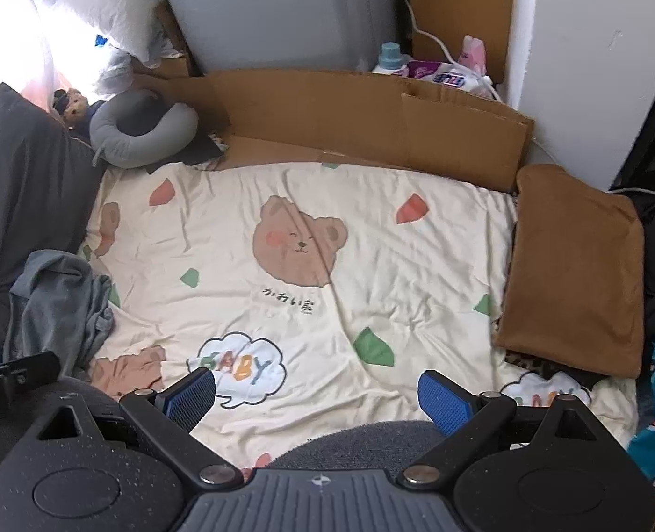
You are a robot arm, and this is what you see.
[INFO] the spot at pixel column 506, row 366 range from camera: 18.9 in
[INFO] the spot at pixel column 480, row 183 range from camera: 26.2 in
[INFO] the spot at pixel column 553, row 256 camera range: 17.6 in
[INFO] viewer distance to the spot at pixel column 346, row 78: 24.6 in
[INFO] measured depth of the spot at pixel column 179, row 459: 2.3 in
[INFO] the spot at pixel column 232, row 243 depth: 27.5 in
